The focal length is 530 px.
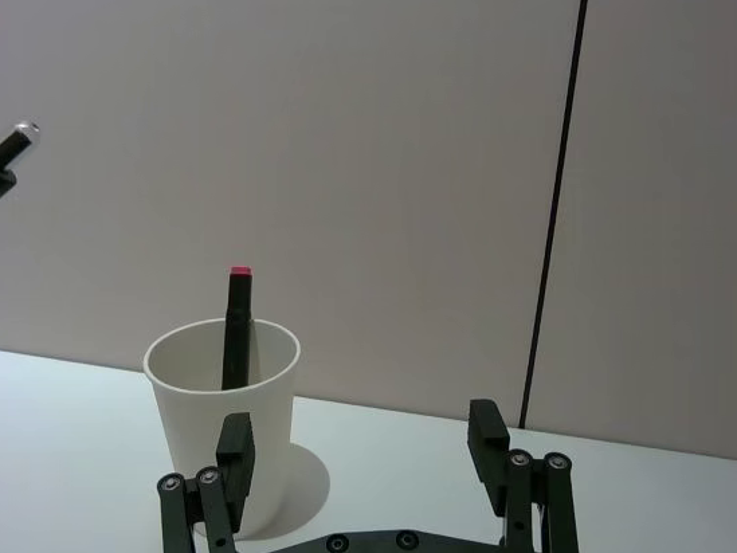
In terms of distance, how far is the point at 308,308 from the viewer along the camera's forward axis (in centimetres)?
42.2

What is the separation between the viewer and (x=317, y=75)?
1.175 feet

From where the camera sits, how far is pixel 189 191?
411mm

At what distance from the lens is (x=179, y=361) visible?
31.6 cm

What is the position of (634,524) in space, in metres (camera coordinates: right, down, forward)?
(0.162, 0.151, 0.330)

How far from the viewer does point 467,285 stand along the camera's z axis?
38.5 centimetres

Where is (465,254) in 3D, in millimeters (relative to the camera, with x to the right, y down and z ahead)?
(68, -16, 377)

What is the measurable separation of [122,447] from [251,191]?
0.696ft

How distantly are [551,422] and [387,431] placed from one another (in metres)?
0.124

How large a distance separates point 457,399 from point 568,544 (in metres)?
0.302

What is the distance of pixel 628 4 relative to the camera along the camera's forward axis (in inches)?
11.93

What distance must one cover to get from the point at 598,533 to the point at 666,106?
0.258m

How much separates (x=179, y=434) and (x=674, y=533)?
296mm

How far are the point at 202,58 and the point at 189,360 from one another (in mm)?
215

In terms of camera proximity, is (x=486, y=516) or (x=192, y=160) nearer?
(x=486, y=516)

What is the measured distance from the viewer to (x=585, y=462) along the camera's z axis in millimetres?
376

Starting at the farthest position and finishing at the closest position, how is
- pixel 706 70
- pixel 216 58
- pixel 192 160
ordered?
pixel 192 160, pixel 216 58, pixel 706 70

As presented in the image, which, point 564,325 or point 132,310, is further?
point 132,310

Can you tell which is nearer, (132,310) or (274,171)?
(274,171)

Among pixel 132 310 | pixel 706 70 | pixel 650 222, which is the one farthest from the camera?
pixel 132 310

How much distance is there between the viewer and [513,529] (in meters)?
0.126

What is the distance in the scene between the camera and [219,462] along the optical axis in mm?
146

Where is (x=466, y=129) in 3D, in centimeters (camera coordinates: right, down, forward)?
(6.4, -9.7, 34.8)
